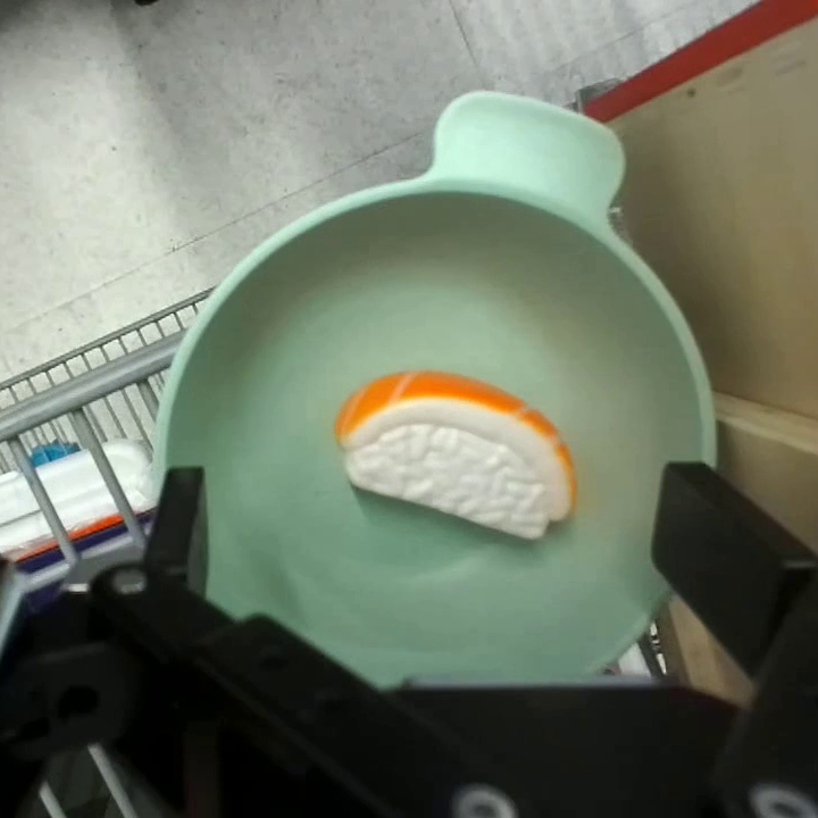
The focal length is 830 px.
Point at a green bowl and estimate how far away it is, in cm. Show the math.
Pixel: (525, 260)
Edge pixels: (302, 218), (625, 652)
Apparent span = sqrt((625 - 302)^2 + (652 - 218)^2) = 541 px
Physical span: about 11.6 cm
Depth = focal length * physical span / apparent span = 830 * 11.6 / 541 = 17.8 cm
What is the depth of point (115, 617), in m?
0.111
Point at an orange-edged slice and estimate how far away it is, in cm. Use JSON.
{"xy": [453, 455], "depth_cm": 19.8}
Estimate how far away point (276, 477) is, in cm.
20.7
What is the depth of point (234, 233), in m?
0.912
